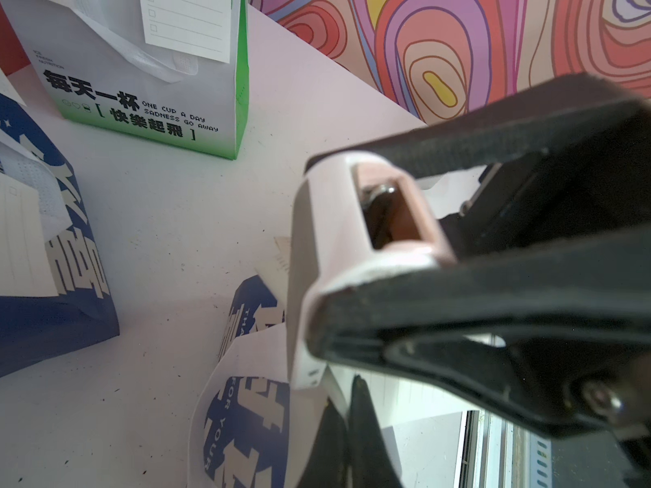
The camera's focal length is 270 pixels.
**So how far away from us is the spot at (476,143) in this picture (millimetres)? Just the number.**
65

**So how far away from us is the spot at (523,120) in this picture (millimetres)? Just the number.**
63

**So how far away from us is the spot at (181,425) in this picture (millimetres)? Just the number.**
281

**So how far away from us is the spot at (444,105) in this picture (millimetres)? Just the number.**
588

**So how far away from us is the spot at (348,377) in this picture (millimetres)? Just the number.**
89

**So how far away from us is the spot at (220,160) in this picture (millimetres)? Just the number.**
402

